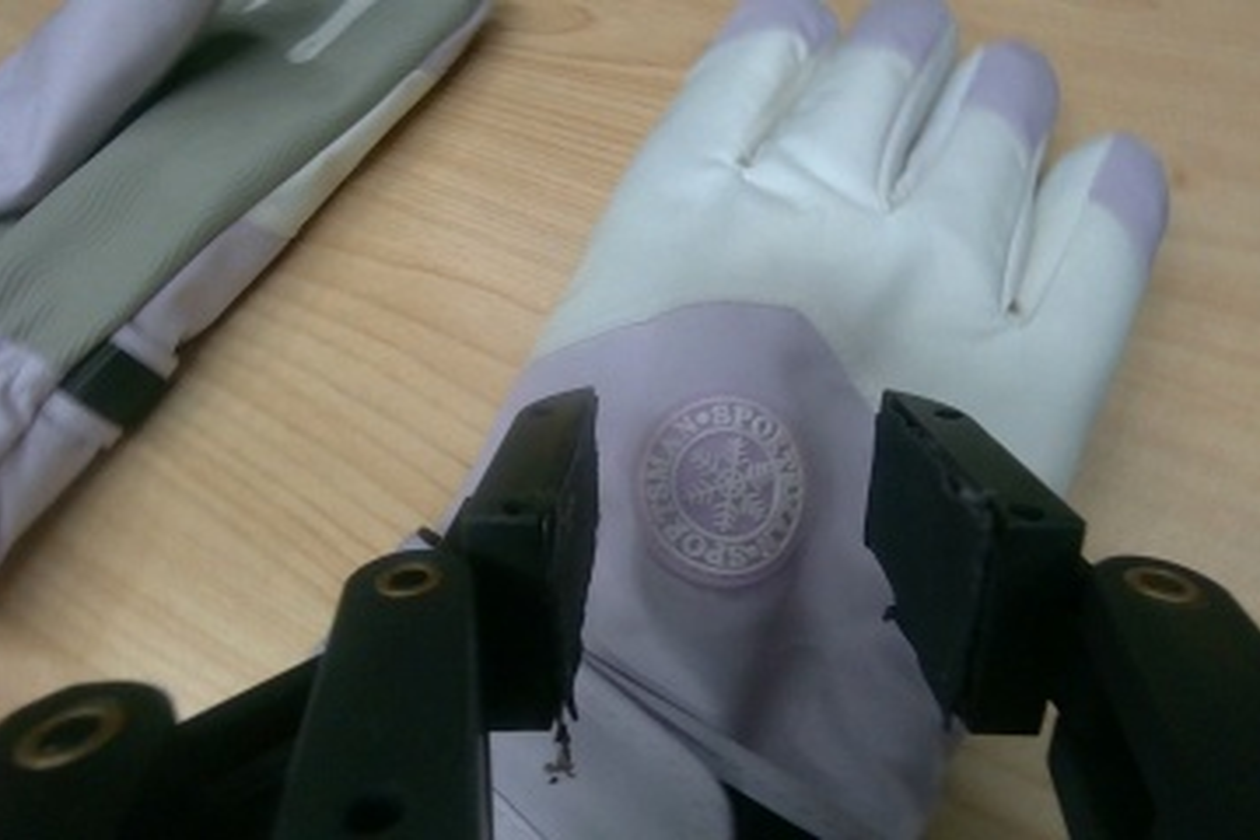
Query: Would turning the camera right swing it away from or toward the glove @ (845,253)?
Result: Toward.
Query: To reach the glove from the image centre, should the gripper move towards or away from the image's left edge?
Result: Away from.
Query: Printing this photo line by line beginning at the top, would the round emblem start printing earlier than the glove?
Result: No.
